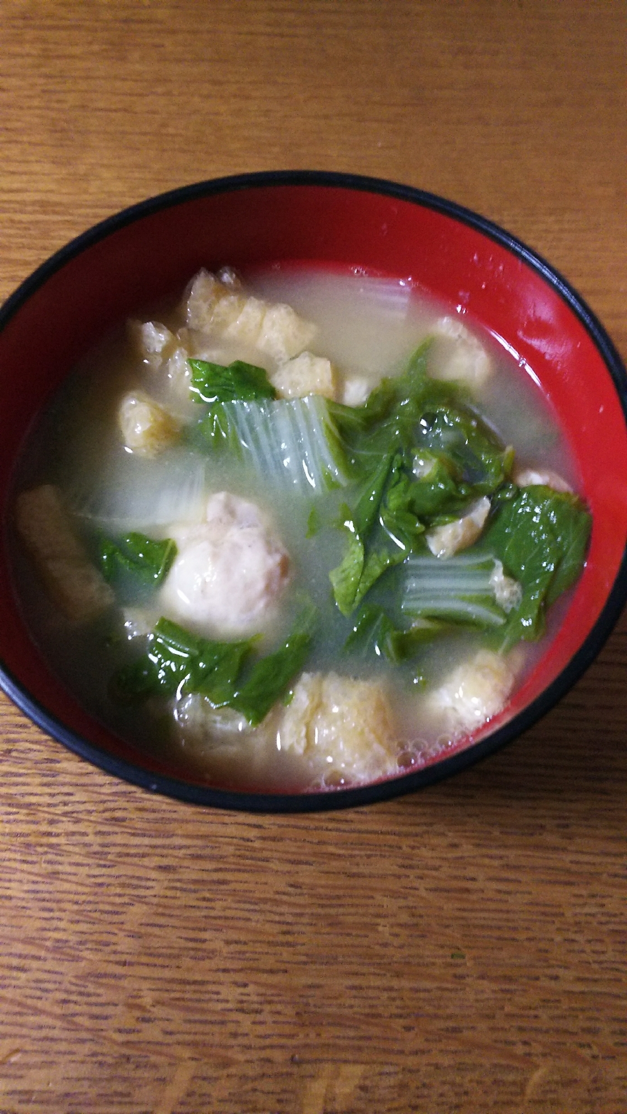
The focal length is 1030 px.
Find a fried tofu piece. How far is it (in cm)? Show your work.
Pixel: (60, 555)
Endpoints: (27, 491), (92, 618)
Apparent span = sqrt((92 - 27)**2 + (618 - 491)**2) = 143 px
Real span ~ 2.6 cm
Distance = focal length * real span / apparent span = 1030 * 2.6 / 143 = 18.7 cm
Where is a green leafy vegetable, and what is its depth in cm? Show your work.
Pixel: (410, 471)
Endpoints: (345, 614), (450, 384)
Apparent span = sqrt((450 - 345)**2 + (614 - 384)**2) = 253 px
Real span ~ 4.8 cm
Distance = focal length * real span / apparent span = 1030 * 4.8 / 253 = 19.5 cm
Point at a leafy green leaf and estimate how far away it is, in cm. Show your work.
Pixel: (213, 669)
Endpoints: (115, 673), (302, 664)
Apparent span = sqrt((302 - 115)**2 + (673 - 664)**2) = 187 px
Real span ~ 3.3 cm
Distance = focal length * real span / apparent span = 1030 * 3.3 / 187 = 18.2 cm
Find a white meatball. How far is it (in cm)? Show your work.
Pixel: (225, 570)
Endpoints: (207, 635), (244, 500)
Apparent span = sqrt((244 - 207)**2 + (635 - 500)**2) = 140 px
Real span ~ 2.6 cm
Distance = focal length * real span / apparent span = 1030 * 2.6 / 140 = 19.1 cm
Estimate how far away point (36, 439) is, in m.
0.201
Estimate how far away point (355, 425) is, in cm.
19.9
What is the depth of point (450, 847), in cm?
17.6
